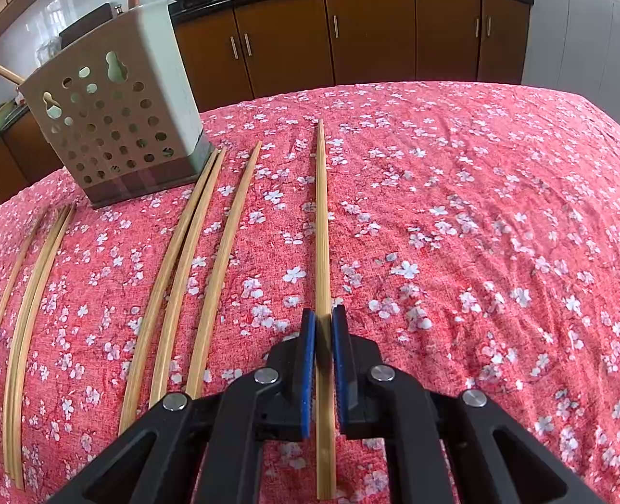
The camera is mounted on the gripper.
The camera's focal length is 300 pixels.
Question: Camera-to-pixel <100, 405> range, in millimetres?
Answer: Looks like 108 mm.

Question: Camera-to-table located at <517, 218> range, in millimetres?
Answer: Looks like 145 mm.

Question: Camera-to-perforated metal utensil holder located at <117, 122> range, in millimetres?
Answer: Looks like 161 mm.

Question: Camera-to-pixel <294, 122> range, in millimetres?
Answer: Looks like 248 mm.

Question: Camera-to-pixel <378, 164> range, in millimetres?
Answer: Looks like 193 mm.

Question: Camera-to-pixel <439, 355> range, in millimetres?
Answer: Looks like 106 mm.

